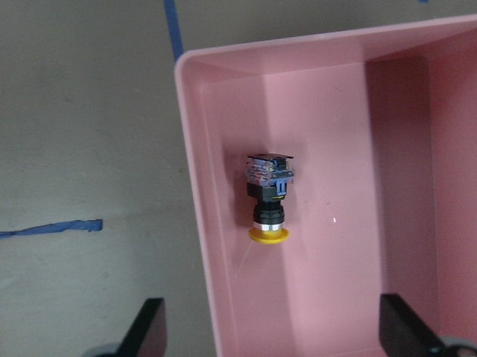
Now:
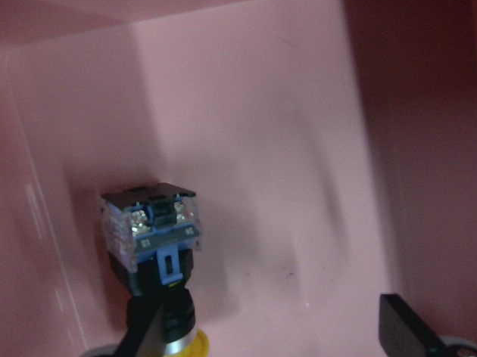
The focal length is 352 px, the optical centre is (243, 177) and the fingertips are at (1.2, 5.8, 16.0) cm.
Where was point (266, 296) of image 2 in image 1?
[314, 214]
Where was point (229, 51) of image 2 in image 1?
[307, 91]
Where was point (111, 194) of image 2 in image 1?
[250, 156]
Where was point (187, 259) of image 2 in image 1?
[286, 187]
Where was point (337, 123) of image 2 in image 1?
[357, 130]
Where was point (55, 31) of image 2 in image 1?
[226, 77]
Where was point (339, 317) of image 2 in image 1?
[350, 228]
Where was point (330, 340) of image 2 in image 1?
[345, 240]
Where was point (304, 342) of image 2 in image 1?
[332, 240]
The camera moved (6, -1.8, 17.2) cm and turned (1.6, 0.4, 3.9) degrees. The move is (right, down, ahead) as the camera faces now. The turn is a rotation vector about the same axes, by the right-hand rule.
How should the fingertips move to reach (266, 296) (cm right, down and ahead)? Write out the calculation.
In image 1: (314, 214)
Lens distortion: small
Corrected for the turn = (314, 214) rotated by (-1.6, -0.4, -3.9) degrees = (314, 219)
Disparity in y = 219 - 296 = -77 px
Pixels from centre = 219 - 177 = 42 px
Depth = (focal length * move down - pixels from centre * move ahead) / disparity = (352 * (-1.8) - 42 * 17.2) / (-77) = (-633.6 - 722.4) / (-77) = -1356 / (-77) = 17.6 cm
Right of the camera = (x - centre x) * depth / focal length = (266 - 243) * 17.6 / 352 = 1.2 cm
Down from the camera = (y - centre y) * depth / focal length = (296 - 177) * 17.6 / 352 = 6.0 cm
Offset = (right, down, depth) - fingertips = (1.2, 6.0, 17.6) - (1.2, 5.8, 16.0) = (0.0, 0.2, 1.6) cm
If I closed now, would that point be between the fingertips? no
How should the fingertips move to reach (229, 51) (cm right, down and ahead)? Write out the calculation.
In image 1: (307, 91)
Lens distortion: small
Corrected for the turn = (307, 91) rotated by (-1.6, -0.4, -3.9) degrees = (298, 97)
Disparity in x = 298 - 229 = 69 px
Pixels from centre = 298 - 243 = 55 px
Depth = (focal length * move right - pixels from centre * move ahead) / disparity = (352 * 6 - 55 * 17.2) / 69 = (2112 - 946) / 69 = 1166 / 69 = 16.9 cm
Right of the camera = (x - centre x) * depth / focal length = (229 - 243) * 16.9 / 352 = -0.7 cm
Down from the camera = (y - centre y) * depth / focal length = (51 - 177) * 16.9 / 352 = -6.0 cm
Offset = (right, down, depth) - fingertips = (-0.7, -6.0, 16.9) - (1.2, 5.8, 16.0) = (-1.9, -11.8, 0.9) cm
If I closed now, would that point be between the fingertips? no
